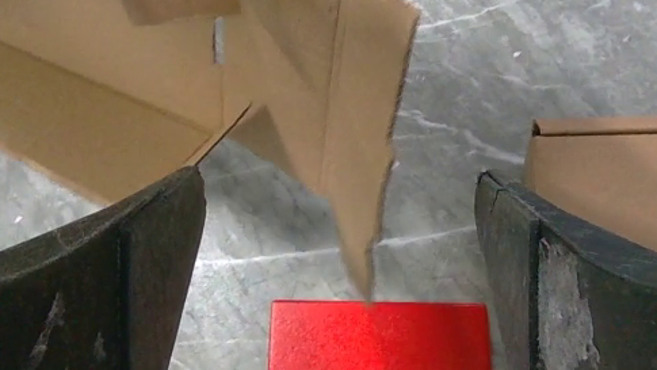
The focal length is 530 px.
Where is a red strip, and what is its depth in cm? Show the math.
Pixel: (426, 342)
Edge pixels: (270, 338), (490, 344)
Apparent size = sqrt((490 - 270)^2 + (344 - 338)^2) = 220 px
Real size ≈ 8.6 cm
Distance from the camera = focal length * real size / apparent size = 530 * 8.6 / 220 = 20.7 cm
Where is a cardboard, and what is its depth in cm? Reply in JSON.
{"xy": [68, 23], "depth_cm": 21.8}
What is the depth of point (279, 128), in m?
0.192
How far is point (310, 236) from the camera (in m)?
0.238
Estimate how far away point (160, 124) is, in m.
0.210
